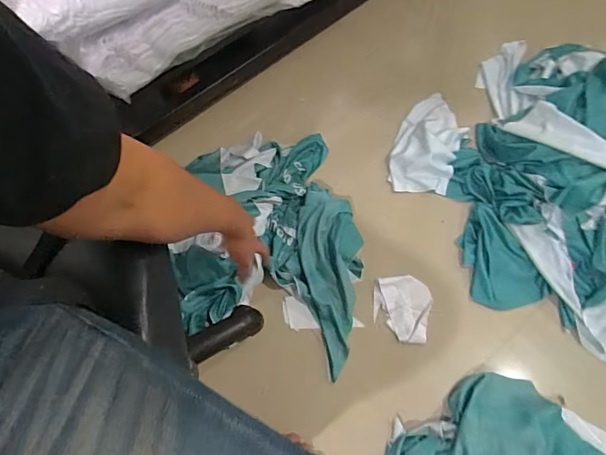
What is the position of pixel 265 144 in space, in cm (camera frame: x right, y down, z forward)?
(-8.3, -18.4, 97.4)

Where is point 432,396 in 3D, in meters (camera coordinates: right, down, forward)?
(0.234, 0.306, 0.796)

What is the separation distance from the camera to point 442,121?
40.19 inches

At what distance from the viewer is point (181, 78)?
39.46 inches

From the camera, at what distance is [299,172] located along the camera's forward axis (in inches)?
38.81

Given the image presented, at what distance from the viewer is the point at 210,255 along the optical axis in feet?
2.877

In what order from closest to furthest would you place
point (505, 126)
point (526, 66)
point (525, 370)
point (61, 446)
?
1. point (61, 446)
2. point (525, 370)
3. point (505, 126)
4. point (526, 66)

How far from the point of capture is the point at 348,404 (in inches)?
31.52

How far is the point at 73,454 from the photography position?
0.283 m

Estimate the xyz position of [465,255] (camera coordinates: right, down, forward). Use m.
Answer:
(0.335, 0.058, 0.909)

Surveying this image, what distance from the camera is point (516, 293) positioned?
2.843 feet

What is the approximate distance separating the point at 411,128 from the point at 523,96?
263 millimetres

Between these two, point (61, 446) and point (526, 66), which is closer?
point (61, 446)

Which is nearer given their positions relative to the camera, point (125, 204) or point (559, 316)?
point (125, 204)

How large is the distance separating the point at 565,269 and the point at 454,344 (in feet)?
0.871

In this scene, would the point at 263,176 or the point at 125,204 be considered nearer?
the point at 125,204

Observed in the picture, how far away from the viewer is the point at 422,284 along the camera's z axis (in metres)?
0.888

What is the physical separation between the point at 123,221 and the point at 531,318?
77.7 cm

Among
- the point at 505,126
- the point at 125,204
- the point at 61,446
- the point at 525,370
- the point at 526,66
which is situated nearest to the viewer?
the point at 61,446

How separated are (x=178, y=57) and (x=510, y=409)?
2.980 ft

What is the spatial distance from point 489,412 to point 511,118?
2.006 ft

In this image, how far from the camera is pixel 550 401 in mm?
774

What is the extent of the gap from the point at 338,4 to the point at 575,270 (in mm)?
792
